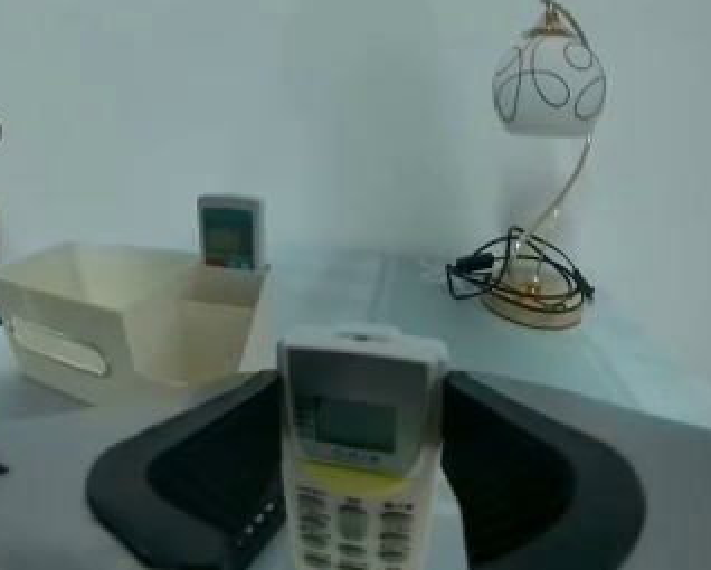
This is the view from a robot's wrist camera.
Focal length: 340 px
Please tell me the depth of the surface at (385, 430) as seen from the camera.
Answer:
9.8 cm
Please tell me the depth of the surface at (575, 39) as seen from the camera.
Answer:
25.4 cm
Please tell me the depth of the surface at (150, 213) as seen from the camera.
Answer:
72.6 cm
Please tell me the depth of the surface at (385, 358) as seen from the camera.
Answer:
9.2 cm
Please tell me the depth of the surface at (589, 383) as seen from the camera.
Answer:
30.4 cm
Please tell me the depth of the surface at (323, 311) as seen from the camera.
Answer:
43.3 cm
